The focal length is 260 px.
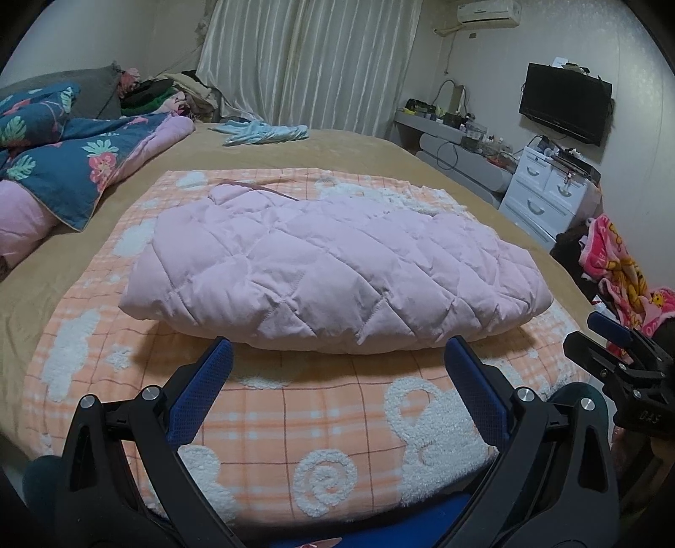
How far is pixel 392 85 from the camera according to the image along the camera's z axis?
237.5 cm

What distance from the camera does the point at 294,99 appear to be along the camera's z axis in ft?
7.56

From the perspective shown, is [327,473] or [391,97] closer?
[327,473]

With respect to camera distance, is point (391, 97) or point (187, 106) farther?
point (391, 97)

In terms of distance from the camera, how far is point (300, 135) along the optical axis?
1.25 meters

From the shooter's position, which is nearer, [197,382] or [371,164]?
[197,382]

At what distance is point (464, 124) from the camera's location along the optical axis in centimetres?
204.3

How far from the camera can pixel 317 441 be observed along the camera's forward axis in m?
0.21

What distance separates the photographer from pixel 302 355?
278mm

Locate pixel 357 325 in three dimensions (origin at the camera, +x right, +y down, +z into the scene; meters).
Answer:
(0.020, 0.055, 0.249)

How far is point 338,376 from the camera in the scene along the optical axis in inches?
10.55

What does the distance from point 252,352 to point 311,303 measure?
9.9 centimetres

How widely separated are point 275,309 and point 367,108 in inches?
116.82

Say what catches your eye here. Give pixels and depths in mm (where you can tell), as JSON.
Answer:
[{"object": "bed", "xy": [359, 148]}, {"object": "orange bear-pattern blanket", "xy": [295, 422], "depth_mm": 220}, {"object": "curtain", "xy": [312, 63], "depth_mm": 2075}]

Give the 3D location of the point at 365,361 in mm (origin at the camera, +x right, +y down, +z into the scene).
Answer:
(33, 109, 290)

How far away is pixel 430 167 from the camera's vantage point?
4.122 ft

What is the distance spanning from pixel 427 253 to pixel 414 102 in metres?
3.06

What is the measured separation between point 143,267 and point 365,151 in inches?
48.80
